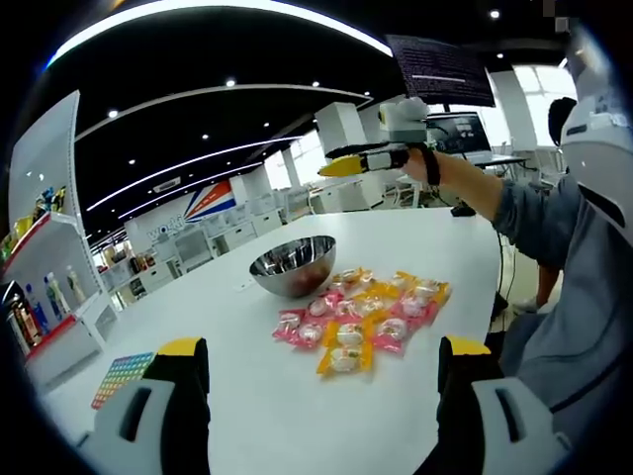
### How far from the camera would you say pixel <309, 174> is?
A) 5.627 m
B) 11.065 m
A)

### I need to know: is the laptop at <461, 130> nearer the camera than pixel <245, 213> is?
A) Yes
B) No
A)

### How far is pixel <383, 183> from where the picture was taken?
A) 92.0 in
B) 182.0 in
B)

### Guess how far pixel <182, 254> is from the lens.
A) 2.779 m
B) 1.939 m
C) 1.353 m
B)

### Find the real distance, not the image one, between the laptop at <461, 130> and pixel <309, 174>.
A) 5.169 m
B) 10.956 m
A)

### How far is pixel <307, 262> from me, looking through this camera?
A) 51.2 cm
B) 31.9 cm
A)

